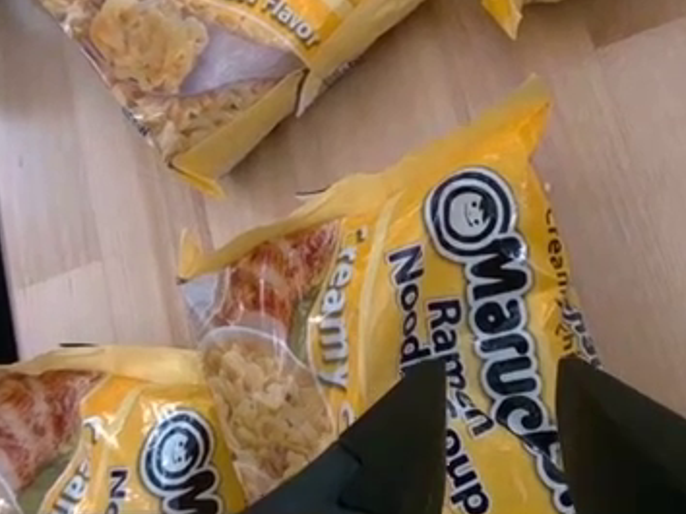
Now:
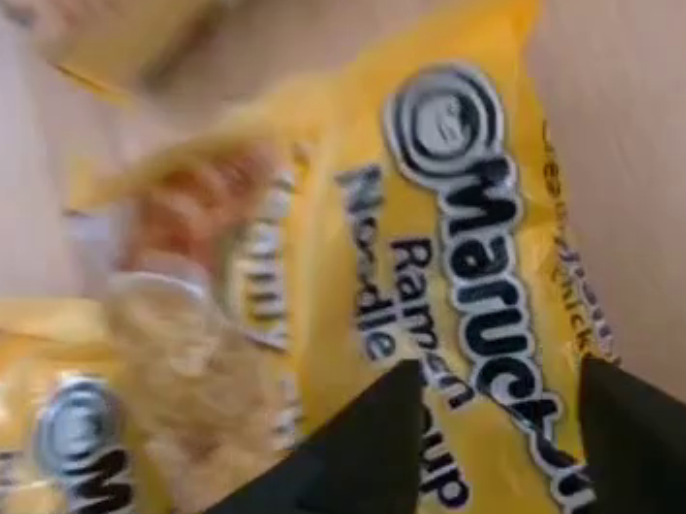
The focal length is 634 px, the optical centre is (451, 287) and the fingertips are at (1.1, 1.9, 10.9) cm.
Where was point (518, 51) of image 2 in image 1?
[527, 159]
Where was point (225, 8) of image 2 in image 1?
[295, 117]
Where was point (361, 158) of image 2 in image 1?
[406, 239]
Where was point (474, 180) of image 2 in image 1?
[493, 256]
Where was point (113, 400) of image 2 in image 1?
[205, 429]
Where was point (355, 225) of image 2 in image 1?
[401, 291]
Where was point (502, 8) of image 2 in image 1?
[515, 127]
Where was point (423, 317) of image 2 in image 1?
[453, 362]
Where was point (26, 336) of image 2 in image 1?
[137, 378]
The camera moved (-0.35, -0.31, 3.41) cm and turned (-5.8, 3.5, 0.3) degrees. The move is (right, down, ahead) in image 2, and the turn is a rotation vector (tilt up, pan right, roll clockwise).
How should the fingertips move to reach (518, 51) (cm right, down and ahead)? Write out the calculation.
Same point in image 1: (527, 159)
Lens distortion: small
Corrected for the turn = (527, 159) rotated by (5.8, -3.5, -0.3) degrees = (489, 91)
Shift in y = 91 - 51 = 40 px
Pixels from centre = 91 - 287 = -196 px
Depth = (focal length * move down - pixels from centre * move ahead) / shift = (634 * (-0.31) - (-196) * 3.41) / 40 = (-196.54 - (-668.36)) / 40 = 471.82 / 40 = 11.8 cm
Right of the camera = (x - centre x) * depth / focal length = (518 - 451) * 11.8 / 634 = 1.2 cm
Down from the camera = (y - centre y) * depth / focal length = (51 - 287) * 11.8 / 634 = -4.4 cm
Offset = (right, down, depth) - fingertips = (1.2, -4.4, 11.8) - (1.1, 1.9, 10.9) = (0.1, -6.3, 0.9) cm
Between the fingers? no
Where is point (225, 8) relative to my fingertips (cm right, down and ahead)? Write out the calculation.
Same point in image 1: (295, 117)
Lens distortion: small
Corrected for the turn = (295, 117) rotated by (5.8, -3.5, -0.3) degrees = (246, 43)
Shift in y = 43 - 8 = 35 px
Pixels from centre = 43 - 287 = -244 px
Depth = (focal length * move down - pixels from centre * move ahead) / shift = (634 * (-0.31) - (-244) * 3.41) / 35 = (-196.54 - (-832.04)) / 35 = 635.5 / 35 = 18.2 cm
Right of the camera = (x - centre x) * depth / focal length = (225 - 451) * 18.2 / 634 = -6.5 cm
Down from the camera = (y - centre y) * depth / focal length = (8 - 287) * 18.2 / 634 = -8.0 cm
Offset = (right, down, depth) - fingertips = (-6.5, -8.0, 18.2) - (1.1, 1.9, 10.9) = (-7.6, -9.9, 7.3) cm
Between the fingers? no
